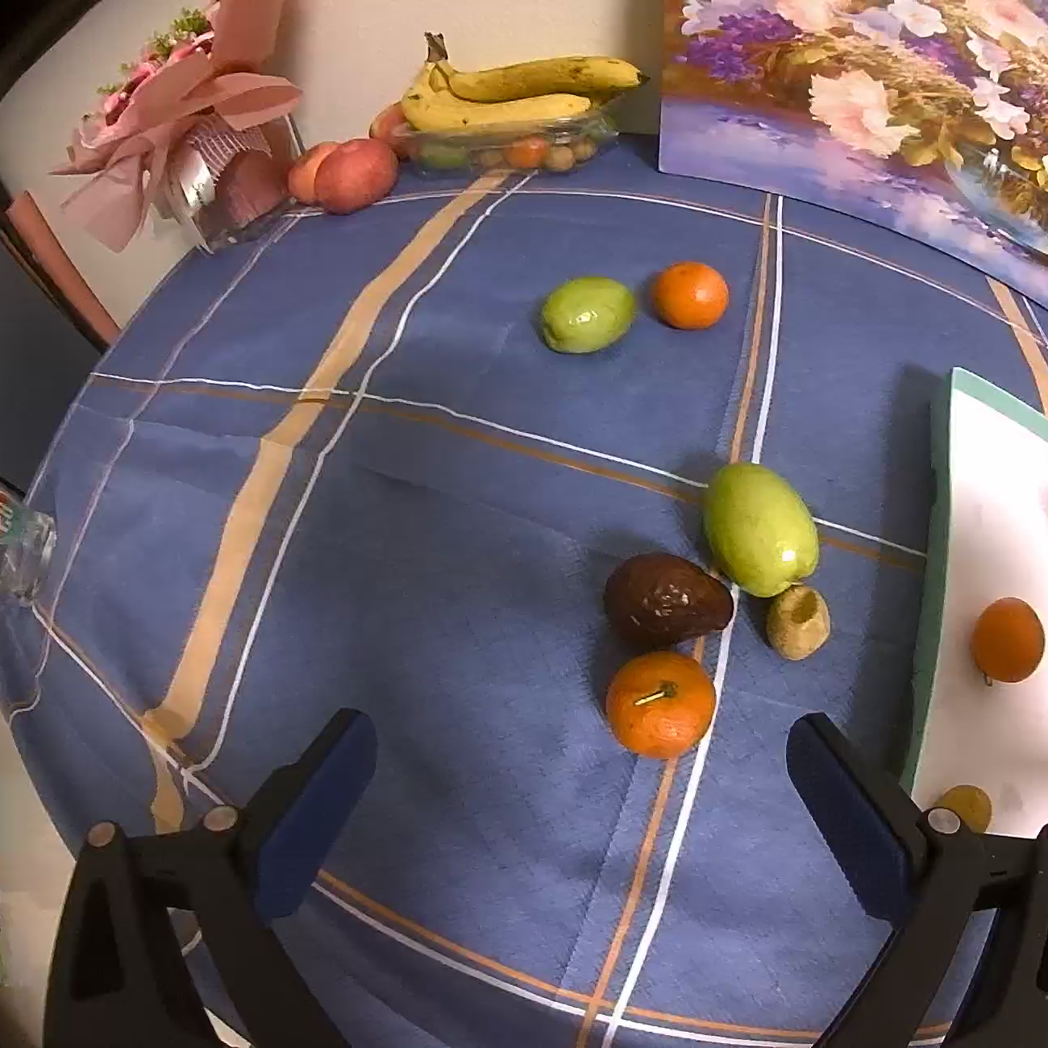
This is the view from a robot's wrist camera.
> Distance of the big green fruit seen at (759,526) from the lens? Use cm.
~15.8 cm
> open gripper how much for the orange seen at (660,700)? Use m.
~0.035 m
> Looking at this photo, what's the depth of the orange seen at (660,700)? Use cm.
~14.6 cm
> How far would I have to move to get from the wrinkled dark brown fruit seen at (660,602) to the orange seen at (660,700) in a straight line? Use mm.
~32 mm
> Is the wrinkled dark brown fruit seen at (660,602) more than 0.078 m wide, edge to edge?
no
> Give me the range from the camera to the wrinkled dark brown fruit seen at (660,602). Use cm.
~15.8 cm
